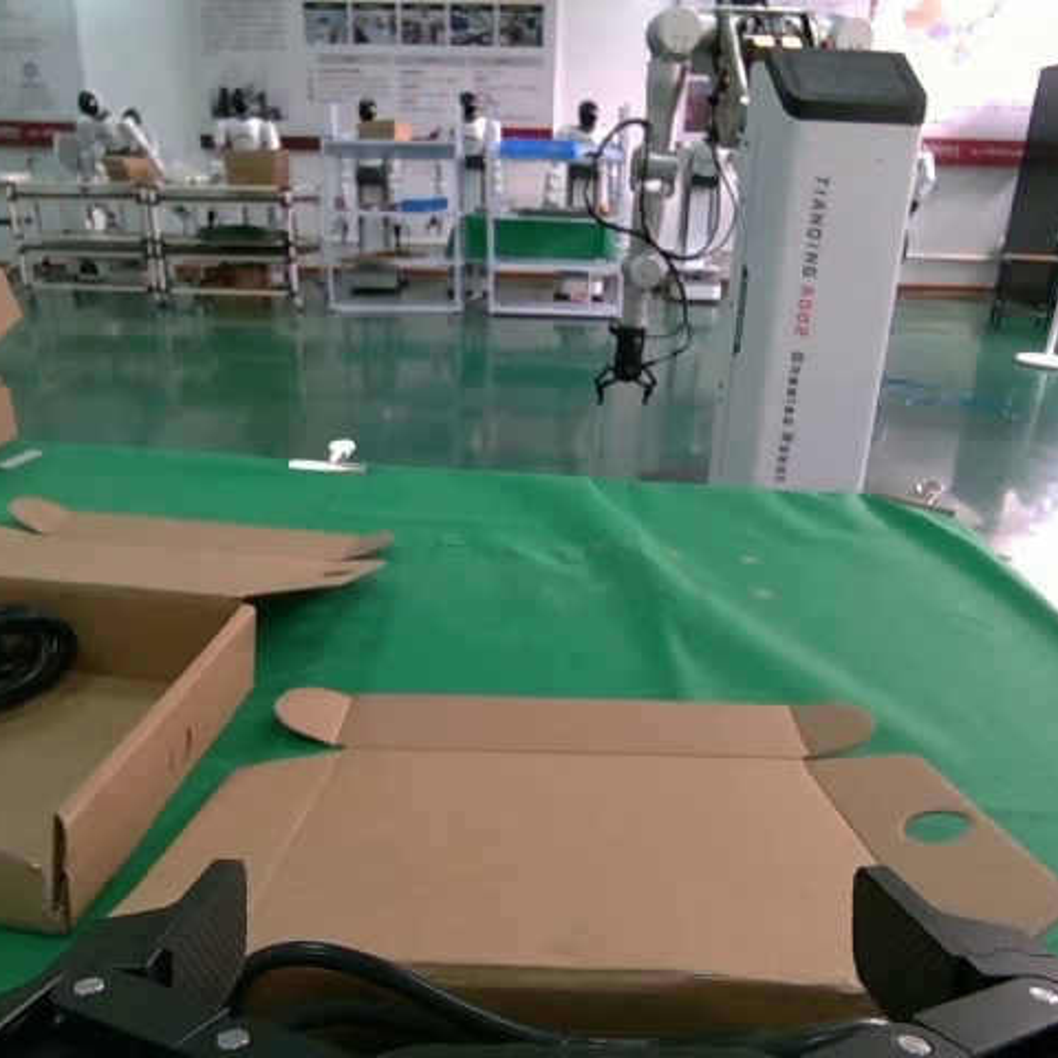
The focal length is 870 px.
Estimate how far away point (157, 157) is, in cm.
557.4
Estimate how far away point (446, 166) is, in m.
5.19
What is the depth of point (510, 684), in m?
0.48
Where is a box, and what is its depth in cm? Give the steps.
Pixel: (589, 865)
Opposite edges: (165, 853), (1055, 879)
Span in pixels = sqrt((1055 - 165)^2 + (879 - 853)^2) = 890 px
True span: about 34.6 cm
Distance from the camera = focal length * true span / span in pixels = 870 * 34.6 / 890 = 33.8 cm
